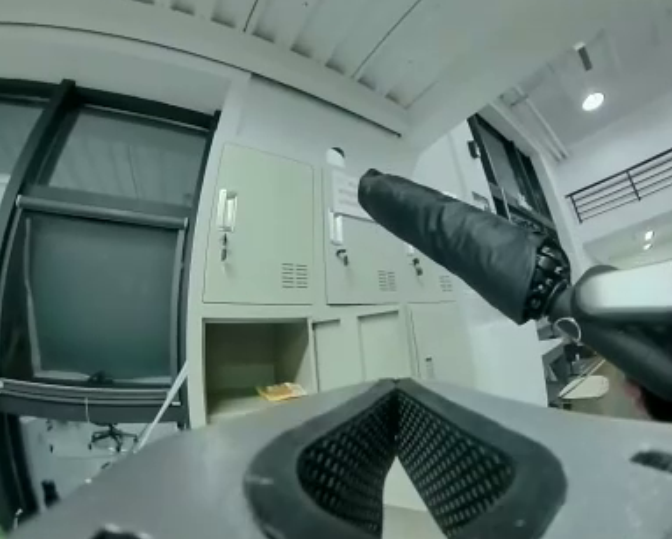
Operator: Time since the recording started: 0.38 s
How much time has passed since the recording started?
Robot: 0.38 s have passed since the recording started.
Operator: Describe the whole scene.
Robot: A gripper with dark, mesh-patterned fingers faces a bank of pale lockers in a white-walled indoor space. A folded black umbrella is held up on the right, and large dark-framed windows stand on the left. An office chair and a railing can be seen in the background.
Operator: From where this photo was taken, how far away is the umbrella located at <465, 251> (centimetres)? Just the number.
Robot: 18.1
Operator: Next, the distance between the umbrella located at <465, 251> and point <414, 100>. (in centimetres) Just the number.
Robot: 201.6
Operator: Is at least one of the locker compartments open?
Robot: Yes, a lower compartment is open.
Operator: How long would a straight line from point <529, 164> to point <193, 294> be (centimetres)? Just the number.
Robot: 648.1
